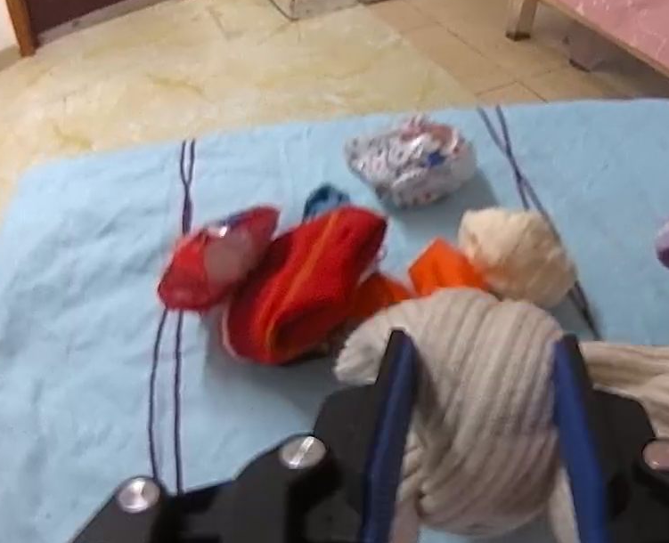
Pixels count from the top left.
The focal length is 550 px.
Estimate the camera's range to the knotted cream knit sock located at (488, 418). approximately 0.104 meters
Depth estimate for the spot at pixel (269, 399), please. approximately 0.242 meters
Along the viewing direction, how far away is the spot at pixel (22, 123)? approximately 1.793 meters
